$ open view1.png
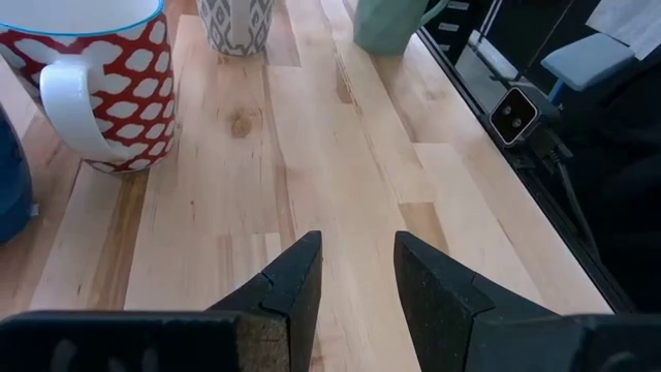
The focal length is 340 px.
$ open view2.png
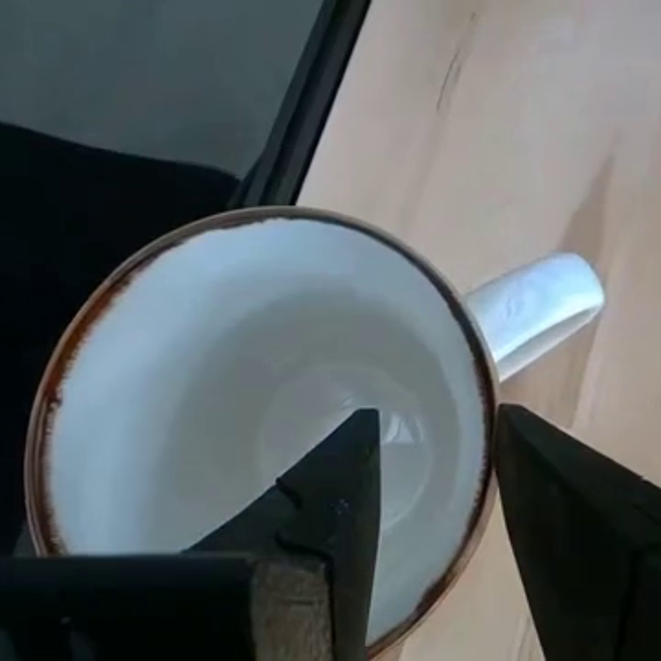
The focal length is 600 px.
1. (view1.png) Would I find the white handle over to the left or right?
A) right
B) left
B
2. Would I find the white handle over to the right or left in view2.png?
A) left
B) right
B
